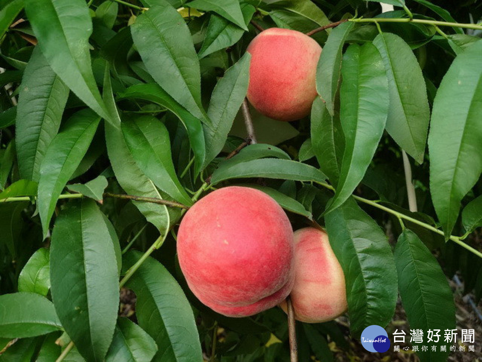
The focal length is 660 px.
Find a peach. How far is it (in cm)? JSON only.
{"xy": [236, 251], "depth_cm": 41.2}
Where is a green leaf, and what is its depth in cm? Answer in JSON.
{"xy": [360, 115], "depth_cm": 42.6}
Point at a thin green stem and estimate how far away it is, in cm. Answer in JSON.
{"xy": [140, 261], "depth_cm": 45.2}
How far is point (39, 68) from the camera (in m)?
0.449
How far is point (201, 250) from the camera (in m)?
0.419
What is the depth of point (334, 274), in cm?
47.5
